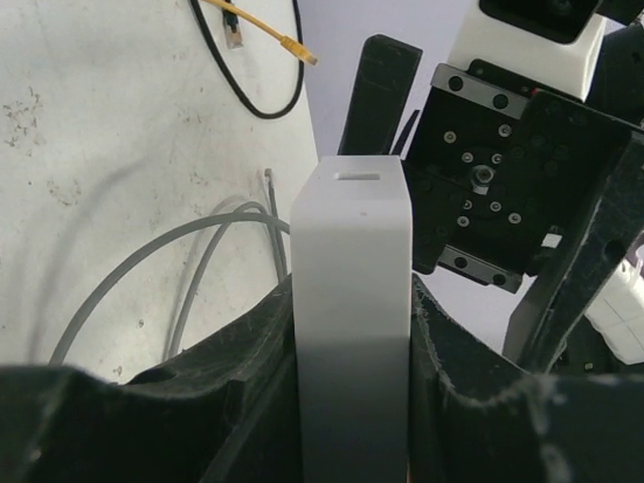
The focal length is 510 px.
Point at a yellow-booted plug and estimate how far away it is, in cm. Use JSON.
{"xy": [289, 43], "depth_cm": 53.1}
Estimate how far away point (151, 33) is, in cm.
39.5
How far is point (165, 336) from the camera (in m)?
0.395
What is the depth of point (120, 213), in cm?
35.3
